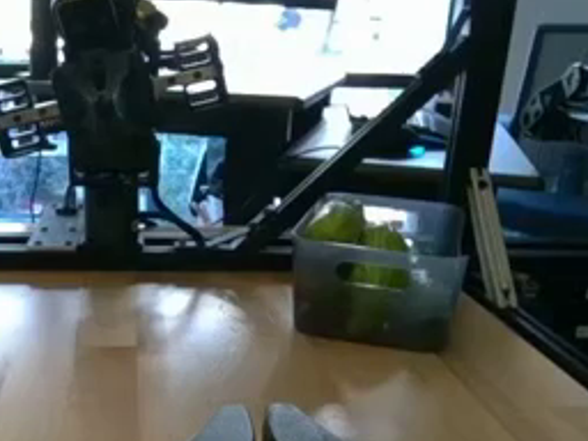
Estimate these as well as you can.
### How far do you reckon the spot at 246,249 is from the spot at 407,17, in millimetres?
It's about 3152 mm.

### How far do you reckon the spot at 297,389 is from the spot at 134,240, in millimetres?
It's about 295 mm.

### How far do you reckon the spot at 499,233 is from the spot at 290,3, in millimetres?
It's about 732 mm.

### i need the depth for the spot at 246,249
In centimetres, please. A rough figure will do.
The spot at 246,249 sits about 79 cm away.

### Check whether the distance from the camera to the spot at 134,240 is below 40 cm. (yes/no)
no

